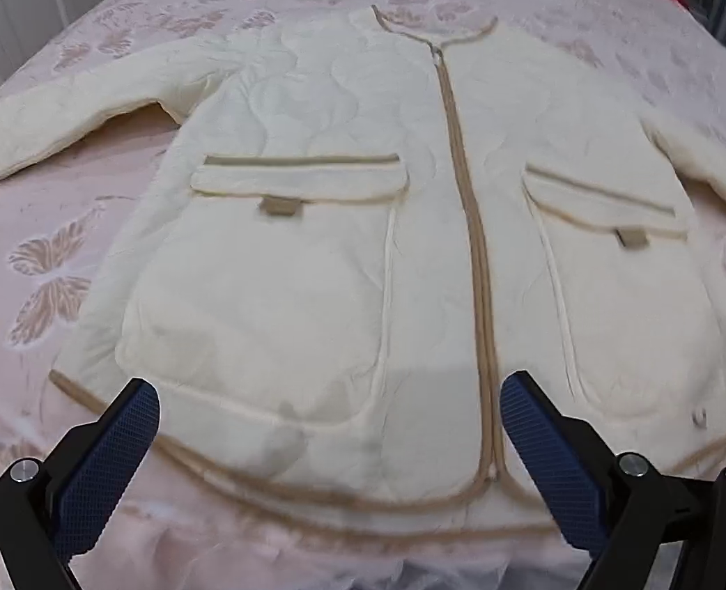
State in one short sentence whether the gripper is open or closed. The gripper is open.
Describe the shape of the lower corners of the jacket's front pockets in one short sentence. The lower corners of the pockets are rounded.
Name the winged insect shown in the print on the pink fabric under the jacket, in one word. Butterfly
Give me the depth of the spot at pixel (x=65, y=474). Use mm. Roughly 63 mm.
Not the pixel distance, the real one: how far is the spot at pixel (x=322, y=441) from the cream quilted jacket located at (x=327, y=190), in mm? Roughly 176 mm.
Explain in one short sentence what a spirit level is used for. A spirit level is used to check whether a surface is perfectly horizontal or vertical.
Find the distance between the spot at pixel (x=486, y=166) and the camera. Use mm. Roughly 340 mm.
